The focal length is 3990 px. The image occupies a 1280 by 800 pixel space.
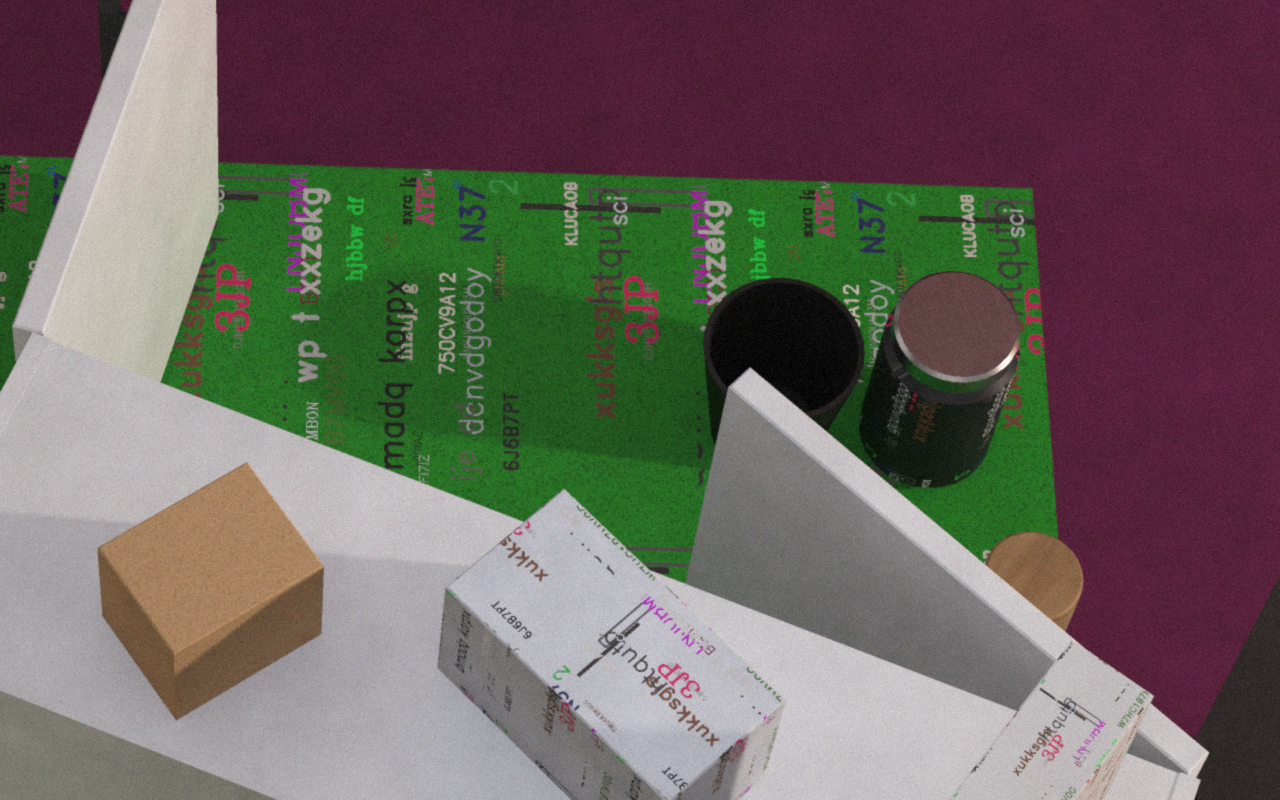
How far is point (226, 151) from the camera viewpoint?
3.02 meters

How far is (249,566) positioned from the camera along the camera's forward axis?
5.223 feet

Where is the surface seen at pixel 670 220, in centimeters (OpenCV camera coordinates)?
(1.6, -9.6, 212.9)

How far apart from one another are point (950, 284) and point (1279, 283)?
110.6 centimetres

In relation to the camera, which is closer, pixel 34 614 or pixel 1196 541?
pixel 34 614

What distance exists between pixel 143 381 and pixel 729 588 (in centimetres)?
31.5

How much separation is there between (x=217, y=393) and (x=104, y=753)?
1.439 feet

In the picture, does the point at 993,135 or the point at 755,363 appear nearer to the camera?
the point at 755,363

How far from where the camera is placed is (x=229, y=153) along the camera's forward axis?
3.02 meters

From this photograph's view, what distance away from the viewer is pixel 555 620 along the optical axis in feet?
5.18

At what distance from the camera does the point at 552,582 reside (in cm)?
158.6

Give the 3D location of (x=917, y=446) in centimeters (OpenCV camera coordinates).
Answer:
(14.0, 2.4, 202.2)

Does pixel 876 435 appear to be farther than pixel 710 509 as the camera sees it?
Yes

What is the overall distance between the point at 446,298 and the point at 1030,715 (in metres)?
0.69

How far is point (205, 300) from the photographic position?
2081mm

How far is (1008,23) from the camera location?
10.290ft

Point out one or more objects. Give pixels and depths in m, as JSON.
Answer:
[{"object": "box", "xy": [603, 668], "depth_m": 1.570}, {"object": "cup", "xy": [784, 346], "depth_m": 2.058}]

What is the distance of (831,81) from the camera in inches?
121.88
